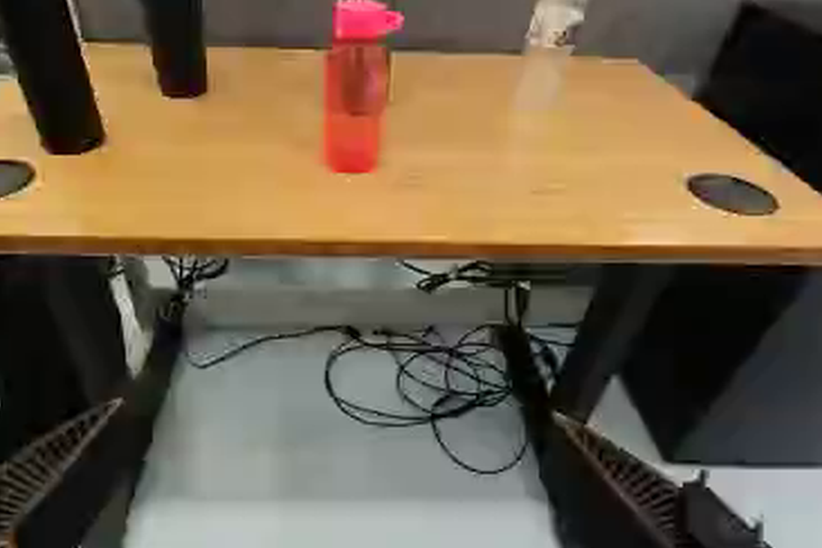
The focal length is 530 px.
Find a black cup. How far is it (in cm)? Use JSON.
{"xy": [171, 25], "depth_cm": 70.2}
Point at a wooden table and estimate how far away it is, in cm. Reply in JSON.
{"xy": [203, 207], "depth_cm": 55.2}
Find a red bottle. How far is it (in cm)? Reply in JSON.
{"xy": [353, 113], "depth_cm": 56.8}
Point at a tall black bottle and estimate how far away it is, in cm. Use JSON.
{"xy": [37, 34], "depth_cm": 54.4}
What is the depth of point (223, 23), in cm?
96.3
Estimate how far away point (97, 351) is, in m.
0.892
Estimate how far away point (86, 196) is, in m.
0.561
